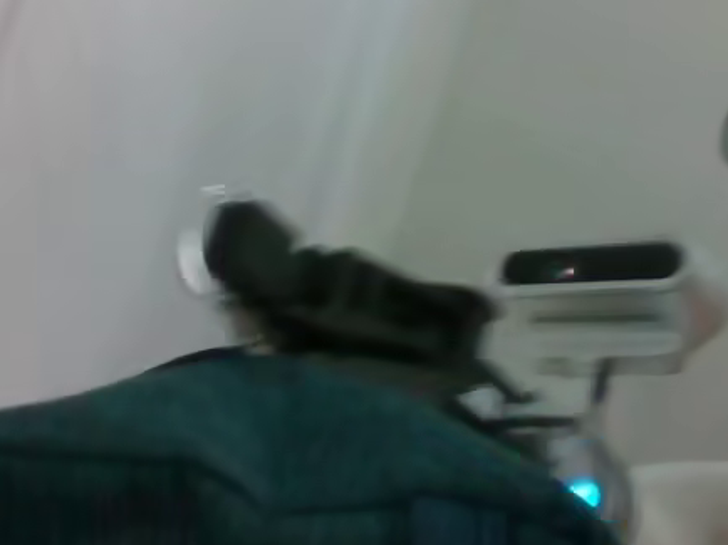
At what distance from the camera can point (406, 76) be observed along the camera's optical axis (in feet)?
4.234

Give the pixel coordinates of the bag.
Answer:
(213, 522)

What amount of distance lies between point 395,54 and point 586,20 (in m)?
0.411

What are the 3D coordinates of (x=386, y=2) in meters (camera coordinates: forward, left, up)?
(1.136, -0.025, 0.301)

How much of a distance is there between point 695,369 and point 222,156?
835 mm

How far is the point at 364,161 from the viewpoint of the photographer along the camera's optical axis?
1.234 meters

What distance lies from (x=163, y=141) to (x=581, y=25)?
35.33 inches

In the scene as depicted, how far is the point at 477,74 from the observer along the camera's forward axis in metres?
1.497

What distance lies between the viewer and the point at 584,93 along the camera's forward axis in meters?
1.479

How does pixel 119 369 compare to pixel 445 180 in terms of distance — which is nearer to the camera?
pixel 119 369

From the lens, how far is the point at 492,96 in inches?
58.69

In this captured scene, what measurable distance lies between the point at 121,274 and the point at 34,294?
0.104 m

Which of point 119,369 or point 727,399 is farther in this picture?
point 727,399

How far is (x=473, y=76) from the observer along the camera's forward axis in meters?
1.497

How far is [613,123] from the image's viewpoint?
57.88 inches

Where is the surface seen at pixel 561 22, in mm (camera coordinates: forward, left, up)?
(1495, -290, 369)

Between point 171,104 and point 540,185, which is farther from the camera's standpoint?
point 540,185

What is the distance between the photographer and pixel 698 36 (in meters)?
1.475
